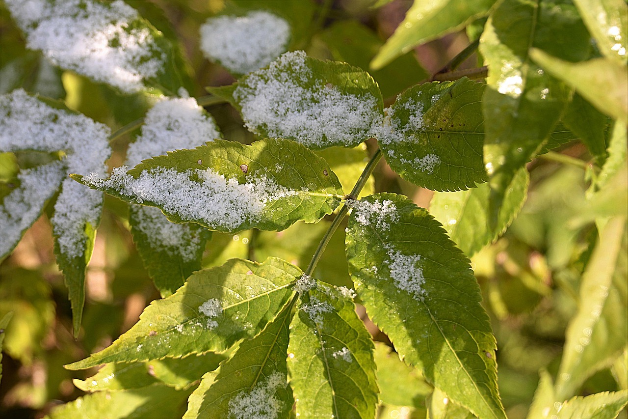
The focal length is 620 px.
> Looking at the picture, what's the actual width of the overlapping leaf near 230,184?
It measures about 2.5 centimeters.
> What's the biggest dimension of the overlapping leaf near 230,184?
That's around 7.5 centimeters.
